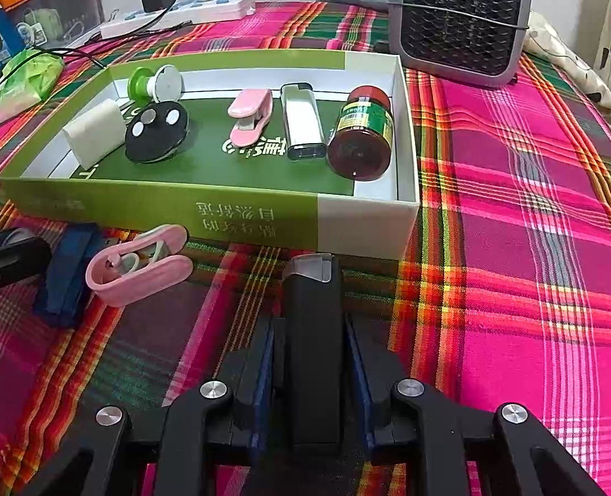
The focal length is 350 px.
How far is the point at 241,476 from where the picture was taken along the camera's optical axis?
0.096 metres

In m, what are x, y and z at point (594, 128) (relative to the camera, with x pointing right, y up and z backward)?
(0.267, 0.107, -0.221)

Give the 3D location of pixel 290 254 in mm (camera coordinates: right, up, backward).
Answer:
(-6, -3, -149)

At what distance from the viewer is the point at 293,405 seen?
0.094 meters

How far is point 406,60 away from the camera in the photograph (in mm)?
248

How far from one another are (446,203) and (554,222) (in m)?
0.067

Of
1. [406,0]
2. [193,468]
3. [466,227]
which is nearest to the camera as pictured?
[193,468]

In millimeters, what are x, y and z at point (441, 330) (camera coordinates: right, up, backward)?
(53, -32, -125)

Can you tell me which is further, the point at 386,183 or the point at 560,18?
the point at 560,18

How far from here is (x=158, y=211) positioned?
0.470 feet

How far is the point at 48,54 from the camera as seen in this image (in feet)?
1.030

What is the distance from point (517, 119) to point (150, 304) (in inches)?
10.79

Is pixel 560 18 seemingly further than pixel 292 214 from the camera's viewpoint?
Yes

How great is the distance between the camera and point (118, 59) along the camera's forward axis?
1.096 feet

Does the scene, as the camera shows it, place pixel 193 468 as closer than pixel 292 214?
Yes

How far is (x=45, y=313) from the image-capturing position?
120mm

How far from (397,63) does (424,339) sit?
6.93 inches

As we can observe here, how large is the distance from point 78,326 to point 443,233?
0.175 meters

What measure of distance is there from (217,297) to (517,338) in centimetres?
12.6

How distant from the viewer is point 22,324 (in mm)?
129

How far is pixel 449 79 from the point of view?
252 mm

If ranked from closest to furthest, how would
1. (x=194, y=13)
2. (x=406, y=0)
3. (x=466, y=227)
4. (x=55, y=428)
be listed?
(x=55, y=428) < (x=466, y=227) < (x=406, y=0) < (x=194, y=13)

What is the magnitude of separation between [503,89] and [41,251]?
1.179ft
